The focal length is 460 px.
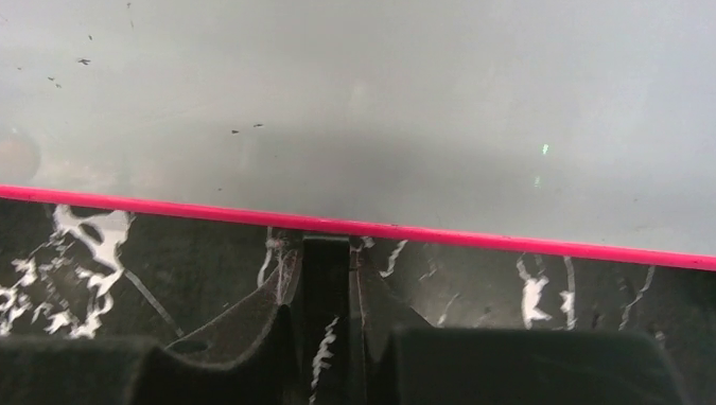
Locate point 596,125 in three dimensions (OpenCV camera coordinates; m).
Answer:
(0.062, -0.020, 0.119)

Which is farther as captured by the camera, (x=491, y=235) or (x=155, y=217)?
(x=155, y=217)

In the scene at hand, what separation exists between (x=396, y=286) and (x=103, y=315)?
4.20 inches

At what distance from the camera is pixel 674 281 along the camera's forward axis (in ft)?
0.53

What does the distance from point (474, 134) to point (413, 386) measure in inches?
3.88

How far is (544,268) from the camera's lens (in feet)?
0.53

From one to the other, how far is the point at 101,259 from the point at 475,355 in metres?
0.17

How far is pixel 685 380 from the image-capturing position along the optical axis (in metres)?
0.16

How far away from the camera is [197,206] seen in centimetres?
13.4

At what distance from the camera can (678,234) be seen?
0.441 ft

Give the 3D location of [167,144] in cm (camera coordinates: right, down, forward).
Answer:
(-5.2, -1.6, 12.5)

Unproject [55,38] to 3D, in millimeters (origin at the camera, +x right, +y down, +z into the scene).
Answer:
(-75, -41, 112)

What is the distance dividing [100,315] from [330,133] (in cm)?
11.3

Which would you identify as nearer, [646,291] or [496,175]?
[496,175]

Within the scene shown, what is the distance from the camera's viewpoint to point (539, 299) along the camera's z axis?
162 millimetres

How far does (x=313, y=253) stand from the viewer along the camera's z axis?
0.525 ft

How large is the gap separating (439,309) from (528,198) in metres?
0.05

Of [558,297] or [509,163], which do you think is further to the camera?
[558,297]

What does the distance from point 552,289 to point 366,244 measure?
0.221 ft

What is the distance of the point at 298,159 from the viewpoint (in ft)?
0.41

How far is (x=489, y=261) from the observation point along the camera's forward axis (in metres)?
0.16
